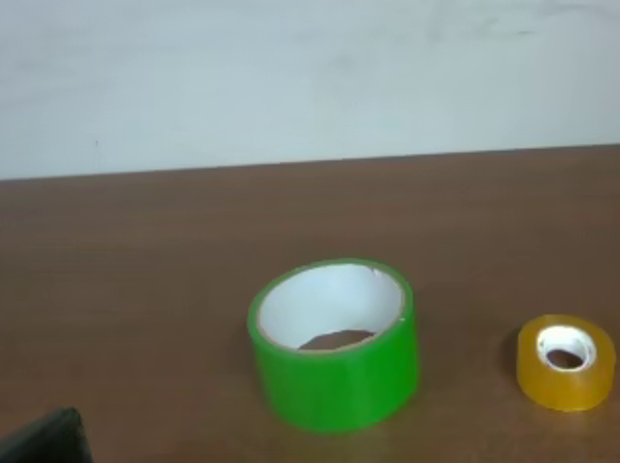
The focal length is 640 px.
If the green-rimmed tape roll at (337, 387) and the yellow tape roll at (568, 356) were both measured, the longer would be the green-rimmed tape roll.
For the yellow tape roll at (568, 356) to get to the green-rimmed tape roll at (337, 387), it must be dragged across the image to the left.
